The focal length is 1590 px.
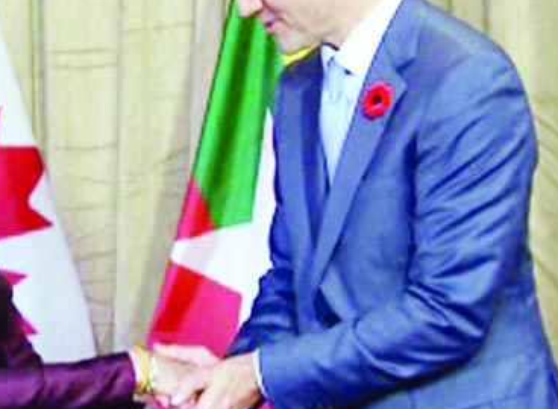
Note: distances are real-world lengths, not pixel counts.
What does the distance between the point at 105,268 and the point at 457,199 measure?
5.67 ft

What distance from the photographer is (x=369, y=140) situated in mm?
2012

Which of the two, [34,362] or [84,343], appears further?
[84,343]

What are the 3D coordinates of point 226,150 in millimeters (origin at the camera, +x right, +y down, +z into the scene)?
(-107, -111, 3266)

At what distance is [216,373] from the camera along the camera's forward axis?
2251 mm

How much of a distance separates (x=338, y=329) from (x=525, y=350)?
9.1 inches

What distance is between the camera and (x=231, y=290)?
3216mm

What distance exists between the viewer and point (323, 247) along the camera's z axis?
2052 mm

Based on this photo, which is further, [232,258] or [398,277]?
[232,258]

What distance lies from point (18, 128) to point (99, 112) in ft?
1.01

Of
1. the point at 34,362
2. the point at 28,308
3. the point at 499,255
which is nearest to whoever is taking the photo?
the point at 499,255

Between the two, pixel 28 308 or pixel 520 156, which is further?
pixel 28 308

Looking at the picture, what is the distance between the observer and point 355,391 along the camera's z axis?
2.02m

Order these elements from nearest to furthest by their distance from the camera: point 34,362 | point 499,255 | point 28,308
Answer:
point 499,255 → point 34,362 → point 28,308

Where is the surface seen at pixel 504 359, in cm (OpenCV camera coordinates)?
(28, 19, 200)

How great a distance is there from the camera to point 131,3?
11.5 feet

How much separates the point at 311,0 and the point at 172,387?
0.59m

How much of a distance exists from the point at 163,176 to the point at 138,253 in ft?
0.59

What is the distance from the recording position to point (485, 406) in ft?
6.48

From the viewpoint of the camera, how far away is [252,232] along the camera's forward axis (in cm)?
323

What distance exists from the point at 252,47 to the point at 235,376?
1.16m

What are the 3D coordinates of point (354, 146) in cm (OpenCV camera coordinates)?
(9, -7, 202)

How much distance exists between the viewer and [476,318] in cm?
195
